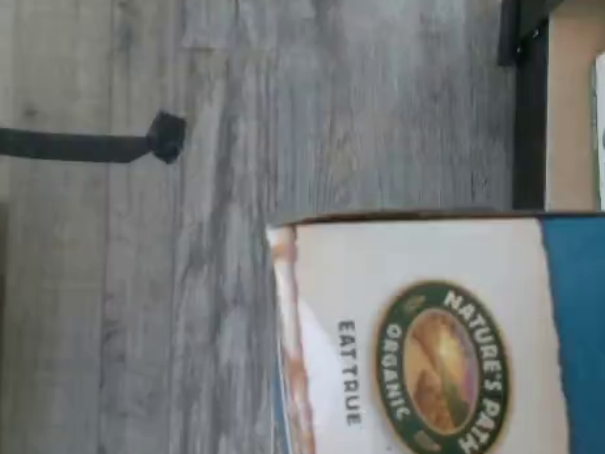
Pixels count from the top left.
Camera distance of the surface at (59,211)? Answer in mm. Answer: The camera is 542 millimeters from the surface at (59,211).
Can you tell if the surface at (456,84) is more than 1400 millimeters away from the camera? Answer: no
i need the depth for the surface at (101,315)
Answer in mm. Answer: It's roughly 537 millimeters from the lens.
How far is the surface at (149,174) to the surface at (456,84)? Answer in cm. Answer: 22 centimeters or so.
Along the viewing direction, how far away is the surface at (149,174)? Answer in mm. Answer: I'd say 545 millimeters.
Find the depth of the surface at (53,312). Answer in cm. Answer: About 54 centimeters.
